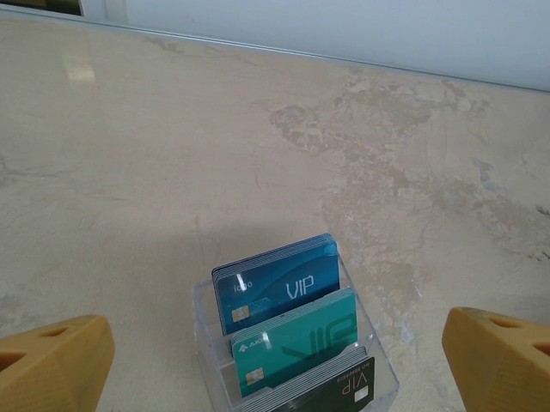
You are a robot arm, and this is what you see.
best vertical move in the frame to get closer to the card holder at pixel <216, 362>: down
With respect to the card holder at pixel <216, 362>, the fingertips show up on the right side of the frame.
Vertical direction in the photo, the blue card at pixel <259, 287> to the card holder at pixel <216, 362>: down.
